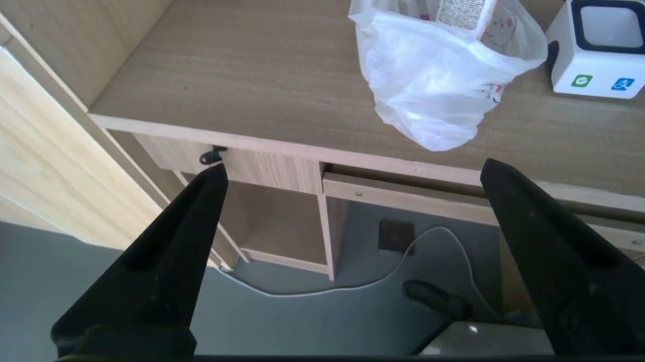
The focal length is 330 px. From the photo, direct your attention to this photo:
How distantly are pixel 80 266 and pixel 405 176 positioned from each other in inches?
46.27

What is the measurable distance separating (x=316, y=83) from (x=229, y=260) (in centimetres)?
72.3

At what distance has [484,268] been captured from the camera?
3.363 ft

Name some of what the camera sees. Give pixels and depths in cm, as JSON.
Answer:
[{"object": "bag", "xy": [432, 79], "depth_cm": 34.0}]

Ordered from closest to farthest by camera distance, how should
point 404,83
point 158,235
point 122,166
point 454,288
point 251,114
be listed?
point 158,235
point 404,83
point 251,114
point 122,166
point 454,288

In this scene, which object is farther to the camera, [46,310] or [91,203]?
[46,310]

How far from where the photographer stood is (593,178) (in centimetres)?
36.9

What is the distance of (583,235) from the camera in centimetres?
8.6

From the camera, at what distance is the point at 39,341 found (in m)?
0.995

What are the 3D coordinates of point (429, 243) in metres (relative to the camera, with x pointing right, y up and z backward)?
(0.352, -0.204, -1.075)

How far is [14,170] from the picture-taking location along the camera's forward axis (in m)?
0.641

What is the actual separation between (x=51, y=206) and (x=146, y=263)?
3.090 feet

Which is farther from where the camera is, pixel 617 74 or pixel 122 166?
pixel 122 166

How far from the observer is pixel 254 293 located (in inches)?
40.36

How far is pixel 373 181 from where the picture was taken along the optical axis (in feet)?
1.615

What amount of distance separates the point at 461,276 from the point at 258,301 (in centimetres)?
63.1

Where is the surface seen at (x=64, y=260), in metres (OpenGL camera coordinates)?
(-0.889, -0.274, -1.126)

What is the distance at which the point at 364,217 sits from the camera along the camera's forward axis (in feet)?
3.721
